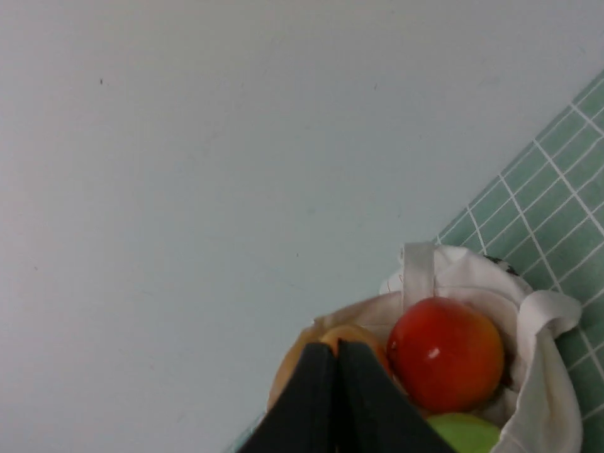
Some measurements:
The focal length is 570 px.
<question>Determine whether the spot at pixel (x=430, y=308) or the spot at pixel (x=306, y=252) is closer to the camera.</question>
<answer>the spot at pixel (x=430, y=308)</answer>
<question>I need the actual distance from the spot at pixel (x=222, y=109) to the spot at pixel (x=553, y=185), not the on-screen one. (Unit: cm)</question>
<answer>around 34.3 centimetres</answer>
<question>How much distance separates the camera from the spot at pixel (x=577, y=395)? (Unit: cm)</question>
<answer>around 34.7 centimetres</answer>
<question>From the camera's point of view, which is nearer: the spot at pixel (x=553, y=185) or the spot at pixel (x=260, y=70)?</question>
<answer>the spot at pixel (x=553, y=185)</answer>
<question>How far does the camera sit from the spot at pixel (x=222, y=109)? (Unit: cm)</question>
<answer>around 62.0 centimetres</answer>
